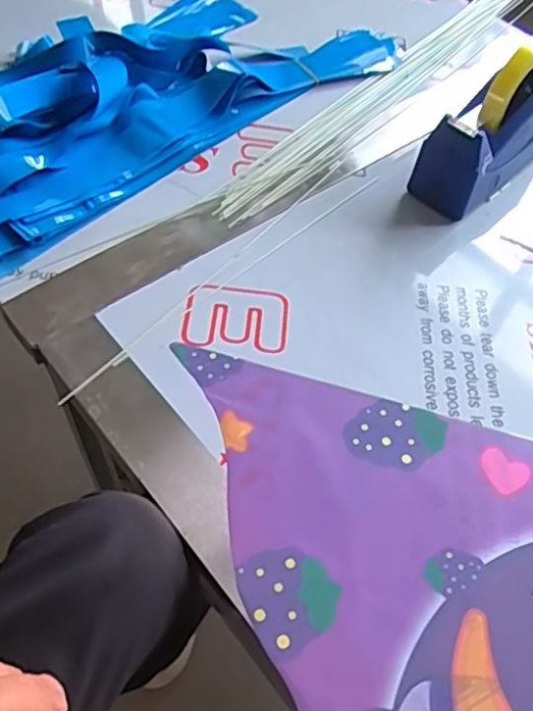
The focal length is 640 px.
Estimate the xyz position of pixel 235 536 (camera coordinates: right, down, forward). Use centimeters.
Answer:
(-2.3, 13.2, 46.3)

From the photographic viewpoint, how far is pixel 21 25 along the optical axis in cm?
95.2

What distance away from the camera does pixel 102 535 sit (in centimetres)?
41.7

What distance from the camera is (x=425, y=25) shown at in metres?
0.893

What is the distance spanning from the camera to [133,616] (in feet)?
1.368

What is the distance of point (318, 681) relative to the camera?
0.417 metres

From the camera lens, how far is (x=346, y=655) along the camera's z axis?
0.425 metres

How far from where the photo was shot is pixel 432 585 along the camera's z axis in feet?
1.485

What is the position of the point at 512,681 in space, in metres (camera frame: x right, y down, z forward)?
(0.164, 0.217, 0.421)

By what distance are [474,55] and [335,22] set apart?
0.202 meters

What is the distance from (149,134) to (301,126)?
0.579ft

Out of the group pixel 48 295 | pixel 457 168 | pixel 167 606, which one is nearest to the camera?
pixel 167 606

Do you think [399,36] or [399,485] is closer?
[399,485]

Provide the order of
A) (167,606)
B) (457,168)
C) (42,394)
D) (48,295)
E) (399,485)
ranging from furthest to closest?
(42,394), (457,168), (48,295), (399,485), (167,606)

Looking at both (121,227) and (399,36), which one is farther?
(399,36)

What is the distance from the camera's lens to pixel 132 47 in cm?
75.4

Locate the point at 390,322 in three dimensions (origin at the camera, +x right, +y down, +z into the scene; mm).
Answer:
(114, -31, 586)

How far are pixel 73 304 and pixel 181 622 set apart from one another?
45.7 cm

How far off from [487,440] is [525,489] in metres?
0.048

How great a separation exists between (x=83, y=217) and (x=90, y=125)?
12.6cm

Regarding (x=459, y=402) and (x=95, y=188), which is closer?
(x=459, y=402)

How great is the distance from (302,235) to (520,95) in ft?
0.848

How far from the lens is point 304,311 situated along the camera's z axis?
587 mm
